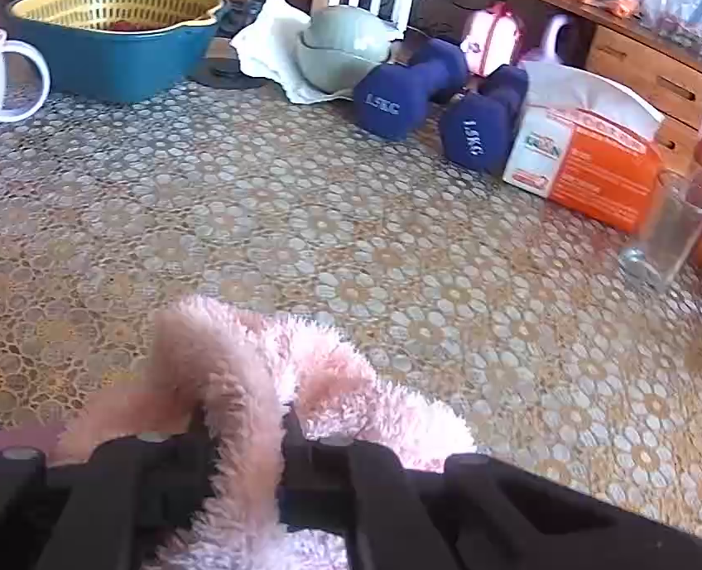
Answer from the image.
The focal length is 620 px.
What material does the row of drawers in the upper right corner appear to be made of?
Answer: Wood
Which has the larger distance to the camera, the surface at (576, 323) or the surface at (649, 57)?
Answer: the surface at (649, 57)
Taking 4cm as the threshold, is the surface at (498, 542) beyond it from the camera? True or false?
Answer: true
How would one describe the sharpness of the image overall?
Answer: Somewhat soft and slightly blurry
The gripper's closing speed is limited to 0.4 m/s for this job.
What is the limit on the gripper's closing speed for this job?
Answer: 0.4 m/s
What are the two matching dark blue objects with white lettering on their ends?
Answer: Dumbbells
